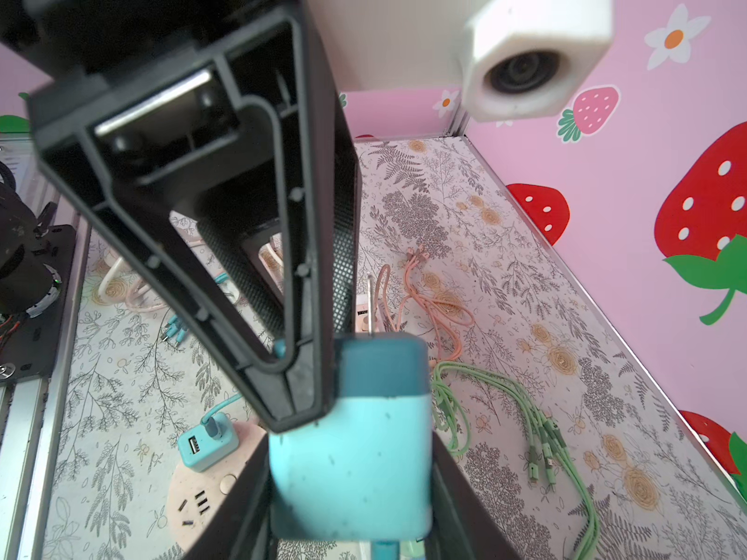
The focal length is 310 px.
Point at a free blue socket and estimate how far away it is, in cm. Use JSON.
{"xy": [353, 463], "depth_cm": 7.4}
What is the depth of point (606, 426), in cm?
40.0
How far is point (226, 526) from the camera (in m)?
0.06
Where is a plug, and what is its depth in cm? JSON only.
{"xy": [206, 442], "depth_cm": 26.1}
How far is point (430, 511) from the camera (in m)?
0.08
